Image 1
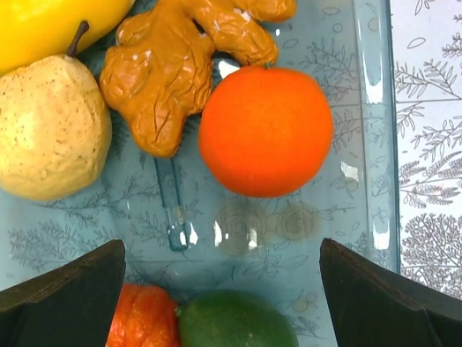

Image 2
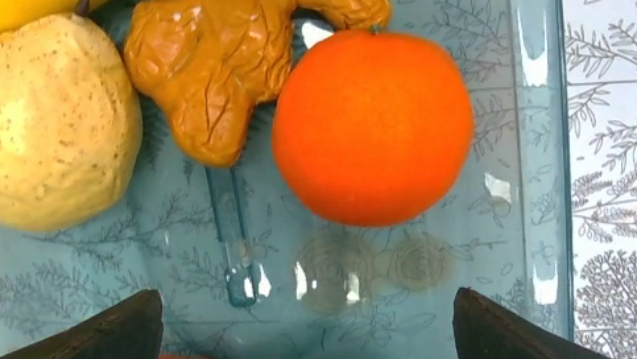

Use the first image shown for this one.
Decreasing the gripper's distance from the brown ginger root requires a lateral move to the left.
